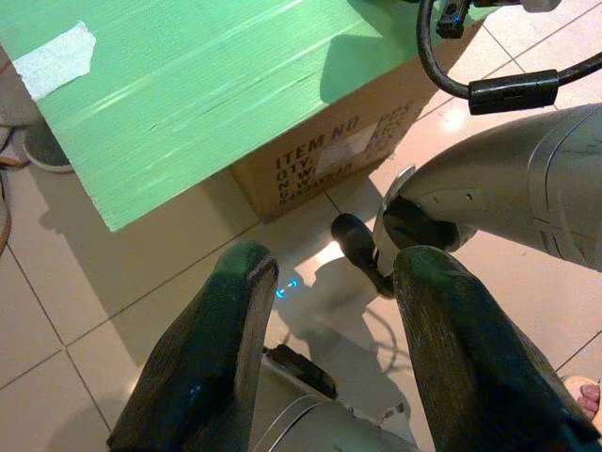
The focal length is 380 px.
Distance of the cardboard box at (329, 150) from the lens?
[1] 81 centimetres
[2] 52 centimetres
[2]
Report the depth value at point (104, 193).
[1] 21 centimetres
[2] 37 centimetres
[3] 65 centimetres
[1]
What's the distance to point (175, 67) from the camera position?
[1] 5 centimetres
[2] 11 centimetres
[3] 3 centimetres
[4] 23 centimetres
[4]
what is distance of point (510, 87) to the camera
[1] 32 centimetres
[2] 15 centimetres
[2]
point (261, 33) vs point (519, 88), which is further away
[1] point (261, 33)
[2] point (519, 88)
[1]
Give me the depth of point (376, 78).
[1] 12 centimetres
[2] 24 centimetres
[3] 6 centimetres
[2]
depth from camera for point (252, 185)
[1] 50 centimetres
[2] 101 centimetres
[1]
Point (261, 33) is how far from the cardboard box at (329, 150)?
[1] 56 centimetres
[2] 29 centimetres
[2]
